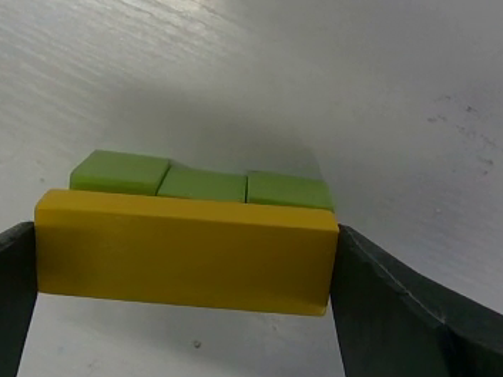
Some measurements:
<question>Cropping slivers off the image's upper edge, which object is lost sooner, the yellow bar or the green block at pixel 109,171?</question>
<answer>the green block</answer>
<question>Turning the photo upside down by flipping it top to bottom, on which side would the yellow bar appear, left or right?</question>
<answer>left</answer>
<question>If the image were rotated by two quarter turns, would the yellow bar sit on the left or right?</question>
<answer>right</answer>
